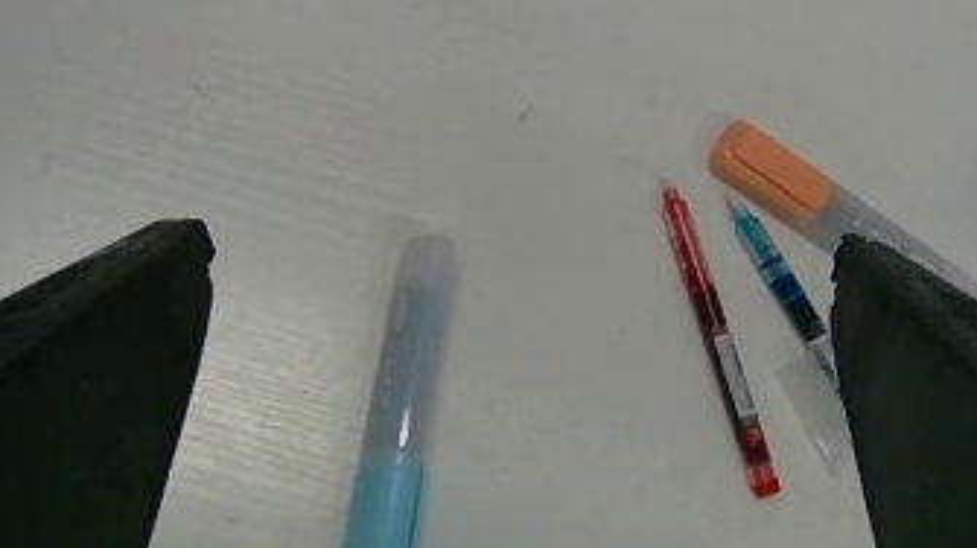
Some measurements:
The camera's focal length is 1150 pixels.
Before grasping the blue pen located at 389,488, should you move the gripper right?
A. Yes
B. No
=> B. No
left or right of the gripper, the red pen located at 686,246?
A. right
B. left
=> A. right
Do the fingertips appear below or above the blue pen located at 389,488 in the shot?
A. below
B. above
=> B. above
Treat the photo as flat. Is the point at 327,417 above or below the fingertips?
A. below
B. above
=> A. below
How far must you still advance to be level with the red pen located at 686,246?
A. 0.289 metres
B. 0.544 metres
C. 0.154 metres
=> C. 0.154 metres
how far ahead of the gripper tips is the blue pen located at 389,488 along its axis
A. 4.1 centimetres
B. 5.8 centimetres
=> B. 5.8 centimetres
